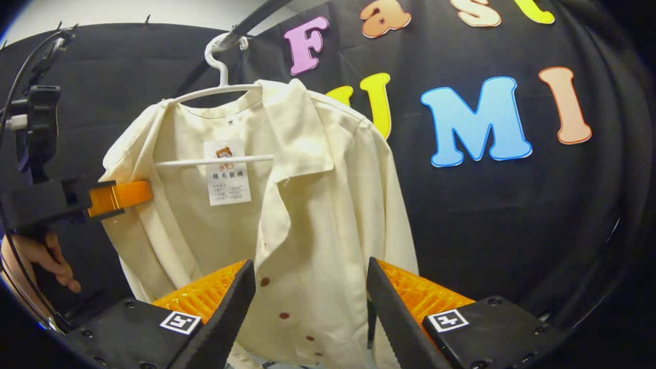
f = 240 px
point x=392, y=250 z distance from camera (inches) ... 11
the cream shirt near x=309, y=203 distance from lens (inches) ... 10
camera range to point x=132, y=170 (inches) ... 8
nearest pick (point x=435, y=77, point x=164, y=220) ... point x=164, y=220
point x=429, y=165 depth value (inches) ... 28
